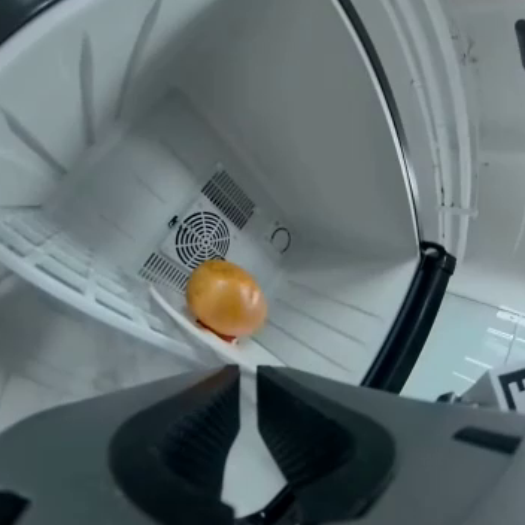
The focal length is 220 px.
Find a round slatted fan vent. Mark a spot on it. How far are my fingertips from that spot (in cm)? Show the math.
Where the fingertips would meet: at (267, 361), depth ≈ 11.0 cm
Round slatted fan vent: at (203, 231), depth ≈ 29.9 cm
Forward = object depth - fingertip depth = 29.9 - 11.0 = 18.9 cm
Right of the fingertips ≈ -7.4 cm
Down from the fingertips ≈ -8.8 cm
Total distance = √(forward² + right² + down²) = √(18.9² + (-7.4)² + (-8.8)²) = 22.1 cm
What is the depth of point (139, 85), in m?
0.157
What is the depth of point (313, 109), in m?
0.186
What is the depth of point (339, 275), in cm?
34.4
